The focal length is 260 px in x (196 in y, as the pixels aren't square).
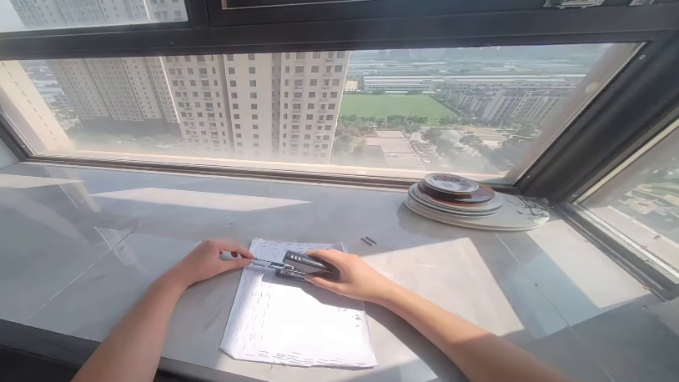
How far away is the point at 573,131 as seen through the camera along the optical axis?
0.808 metres

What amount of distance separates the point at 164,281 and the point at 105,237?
303 mm

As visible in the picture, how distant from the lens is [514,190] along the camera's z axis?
89.3 centimetres

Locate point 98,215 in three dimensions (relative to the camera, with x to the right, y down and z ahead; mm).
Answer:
(-604, 70, 520)

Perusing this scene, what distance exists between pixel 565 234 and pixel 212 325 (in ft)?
2.592

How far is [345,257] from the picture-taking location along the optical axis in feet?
1.352

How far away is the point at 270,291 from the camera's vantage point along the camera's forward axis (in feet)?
1.307

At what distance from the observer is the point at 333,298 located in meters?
0.410

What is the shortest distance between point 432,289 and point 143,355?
1.528 ft

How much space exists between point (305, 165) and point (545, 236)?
0.681 meters

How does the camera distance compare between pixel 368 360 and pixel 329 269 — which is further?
pixel 329 269

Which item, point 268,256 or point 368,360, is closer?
point 368,360

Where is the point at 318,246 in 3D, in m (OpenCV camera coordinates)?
(-0.041, 0.150, 0.534)

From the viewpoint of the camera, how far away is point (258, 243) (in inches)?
20.16

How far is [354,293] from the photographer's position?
39.0 centimetres

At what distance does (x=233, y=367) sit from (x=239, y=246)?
236 millimetres

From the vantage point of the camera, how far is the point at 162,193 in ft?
2.233

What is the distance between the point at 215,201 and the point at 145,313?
44.1 centimetres

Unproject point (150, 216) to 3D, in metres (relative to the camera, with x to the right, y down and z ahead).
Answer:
(-0.470, 0.074, 0.552)

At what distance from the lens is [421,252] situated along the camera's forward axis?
0.574 metres
